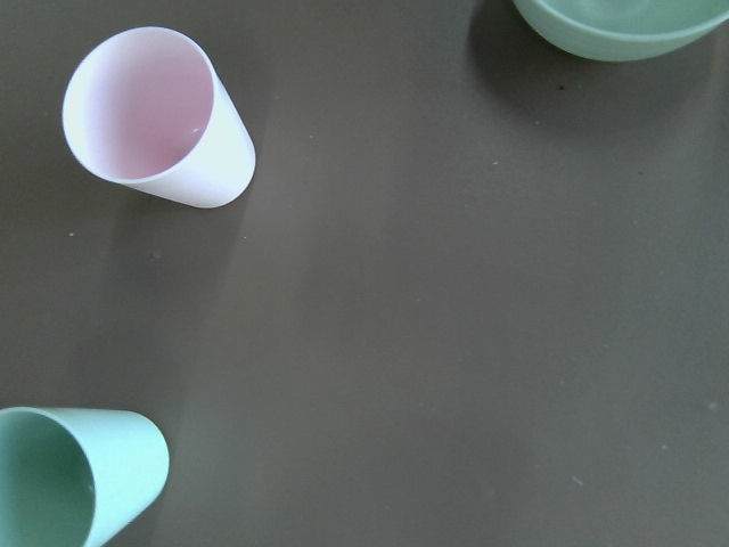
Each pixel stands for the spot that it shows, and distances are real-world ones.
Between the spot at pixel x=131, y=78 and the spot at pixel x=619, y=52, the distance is 9.6 inches.
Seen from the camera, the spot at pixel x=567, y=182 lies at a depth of 11.5 inches.
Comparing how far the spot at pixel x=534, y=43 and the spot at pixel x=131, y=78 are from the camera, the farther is the spot at pixel x=534, y=43.
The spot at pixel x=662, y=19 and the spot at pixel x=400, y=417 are 10.4 inches apart.
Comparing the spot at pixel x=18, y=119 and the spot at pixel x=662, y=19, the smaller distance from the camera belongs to the spot at pixel x=662, y=19.
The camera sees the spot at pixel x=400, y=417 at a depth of 11.2 inches.
